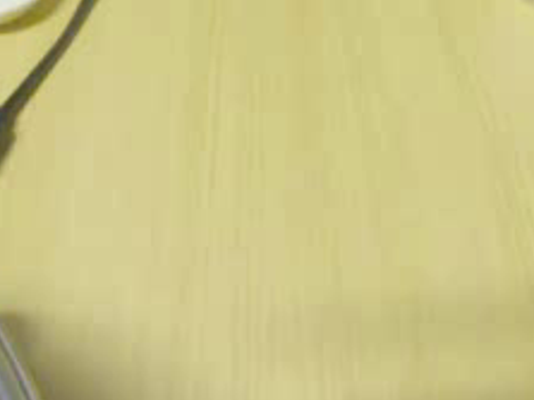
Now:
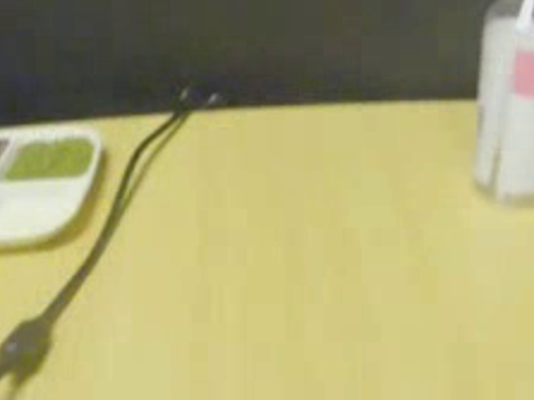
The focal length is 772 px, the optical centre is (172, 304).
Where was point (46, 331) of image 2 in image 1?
[7, 127]
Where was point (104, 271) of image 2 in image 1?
[76, 59]
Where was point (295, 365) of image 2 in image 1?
[303, 174]
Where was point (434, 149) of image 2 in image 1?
out of view
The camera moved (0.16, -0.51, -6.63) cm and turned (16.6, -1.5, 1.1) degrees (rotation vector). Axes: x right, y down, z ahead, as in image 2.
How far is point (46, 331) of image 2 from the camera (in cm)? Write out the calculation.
Match in image 1: (7, 127)
Lens distortion: too large to triangulate
Depth by eye ≈ 46.1 cm
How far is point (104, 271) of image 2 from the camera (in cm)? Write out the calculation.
Match in image 1: (76, 59)
Lens distortion: too large to triangulate
Depth by eye ≈ 50.8 cm
